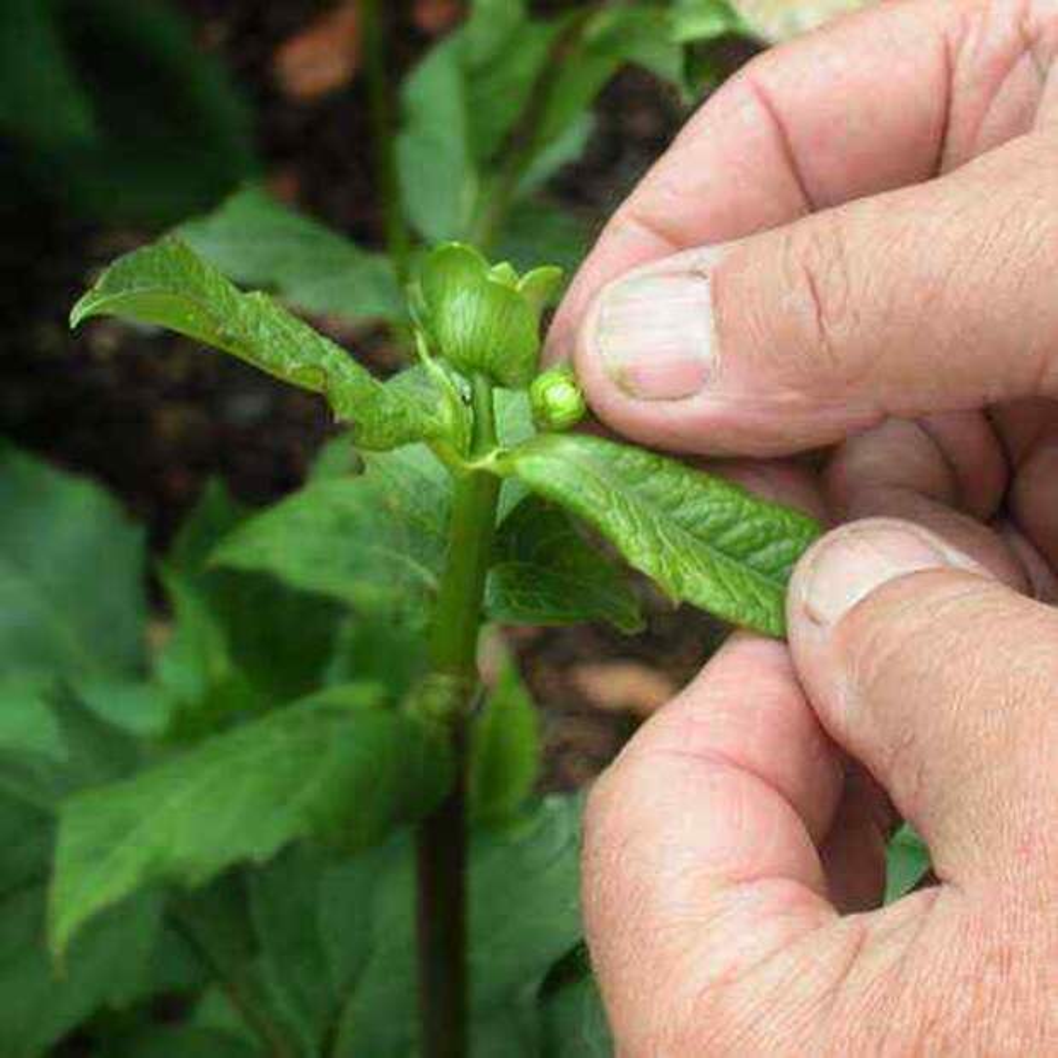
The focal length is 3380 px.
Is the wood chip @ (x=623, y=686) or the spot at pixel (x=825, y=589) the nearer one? The spot at pixel (x=825, y=589).
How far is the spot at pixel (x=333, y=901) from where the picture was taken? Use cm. 44.5 centimetres.
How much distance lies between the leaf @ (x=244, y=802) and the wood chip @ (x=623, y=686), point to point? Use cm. 24.6 centimetres.
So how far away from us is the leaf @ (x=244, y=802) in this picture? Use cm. 39.3 centimetres.
